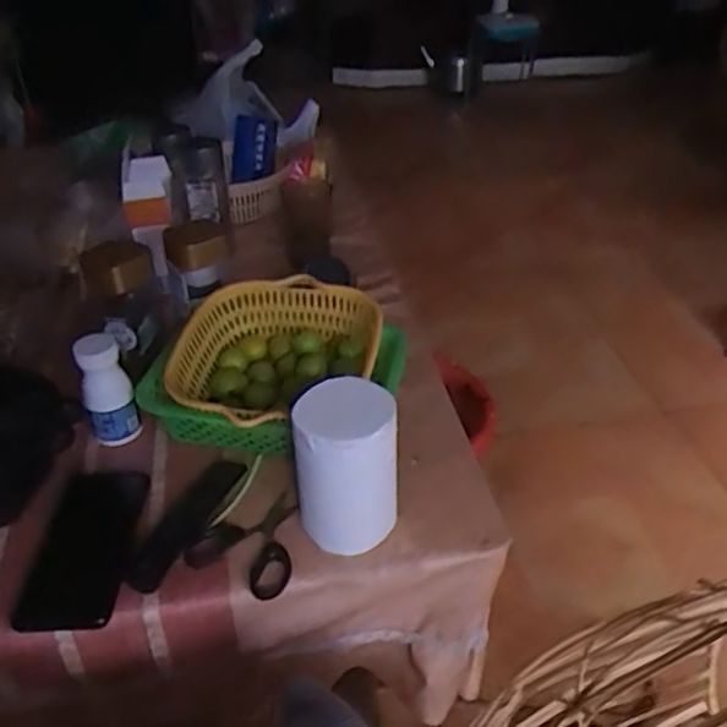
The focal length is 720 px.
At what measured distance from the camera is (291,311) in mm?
779

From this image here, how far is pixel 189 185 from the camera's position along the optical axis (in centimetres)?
94.5

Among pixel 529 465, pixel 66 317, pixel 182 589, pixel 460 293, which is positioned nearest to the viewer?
pixel 182 589

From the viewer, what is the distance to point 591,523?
1.180 metres

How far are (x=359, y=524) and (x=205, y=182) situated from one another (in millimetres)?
550

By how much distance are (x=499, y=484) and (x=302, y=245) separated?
19.86 inches

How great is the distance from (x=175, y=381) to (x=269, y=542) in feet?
0.618

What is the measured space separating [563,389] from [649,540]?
0.382m

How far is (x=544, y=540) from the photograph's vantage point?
3.777 feet

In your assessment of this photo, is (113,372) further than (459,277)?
No

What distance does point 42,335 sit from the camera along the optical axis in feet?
2.822

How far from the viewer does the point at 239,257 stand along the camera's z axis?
110.0cm

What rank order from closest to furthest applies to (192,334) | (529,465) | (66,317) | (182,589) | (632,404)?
1. (182,589)
2. (192,334)
3. (66,317)
4. (529,465)
5. (632,404)

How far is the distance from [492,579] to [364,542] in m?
0.118

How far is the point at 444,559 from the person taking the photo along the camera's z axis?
0.602 m

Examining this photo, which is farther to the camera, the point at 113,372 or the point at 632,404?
the point at 632,404

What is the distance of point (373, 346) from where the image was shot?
2.314 ft

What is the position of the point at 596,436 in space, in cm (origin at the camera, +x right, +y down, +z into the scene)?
(44.4, 13.9, 136.3)

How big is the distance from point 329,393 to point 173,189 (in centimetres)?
50.4

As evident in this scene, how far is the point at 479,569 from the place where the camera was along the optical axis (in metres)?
0.615

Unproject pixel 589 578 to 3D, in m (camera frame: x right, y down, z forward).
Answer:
(0.354, 0.337, 1.123)

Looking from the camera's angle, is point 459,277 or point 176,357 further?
point 459,277

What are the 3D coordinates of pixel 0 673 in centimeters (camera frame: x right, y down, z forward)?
(-28.9, 24.7, 57.0)
